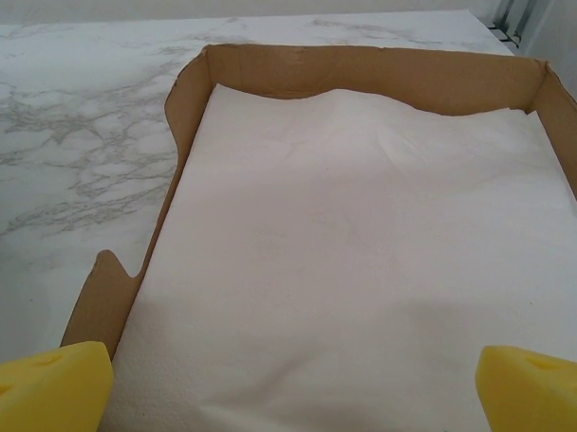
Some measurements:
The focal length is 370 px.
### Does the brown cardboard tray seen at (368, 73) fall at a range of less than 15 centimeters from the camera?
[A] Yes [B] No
[B]

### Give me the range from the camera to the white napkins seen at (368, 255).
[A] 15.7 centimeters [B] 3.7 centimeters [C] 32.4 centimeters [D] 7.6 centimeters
[A]

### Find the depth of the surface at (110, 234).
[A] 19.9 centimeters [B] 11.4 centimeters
[A]

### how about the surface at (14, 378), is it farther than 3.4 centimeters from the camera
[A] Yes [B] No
[A]

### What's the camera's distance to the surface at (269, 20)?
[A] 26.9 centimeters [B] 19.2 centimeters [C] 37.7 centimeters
[C]

